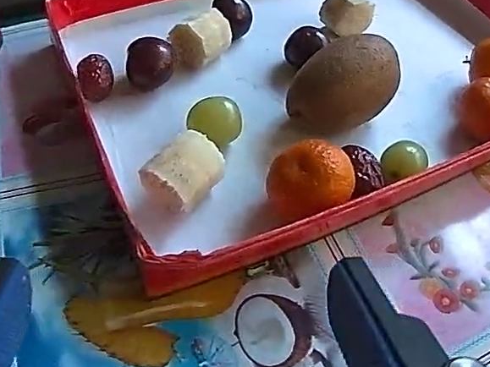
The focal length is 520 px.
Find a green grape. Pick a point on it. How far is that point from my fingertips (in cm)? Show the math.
Where the fingertips would meet: at (181, 278), depth: about 12.9 cm
Green grape: at (217, 117), depth: about 23.5 cm
Ahead = object depth - fingertip depth = 23.5 - 12.9 = 10.6 cm
Right of the fingertips: about 1.7 cm
Down from the fingertips: about -4.4 cm
Straight-line distance = sqrt(ahead^2 + right^2 + down^2) = sqrt(10.6^2 + 1.7^2 + (-4.4)^2) = 11.6 cm
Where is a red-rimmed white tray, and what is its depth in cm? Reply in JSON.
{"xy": [434, 13], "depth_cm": 33.3}
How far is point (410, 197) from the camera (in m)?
0.215
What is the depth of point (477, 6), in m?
0.320
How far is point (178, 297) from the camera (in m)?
0.193
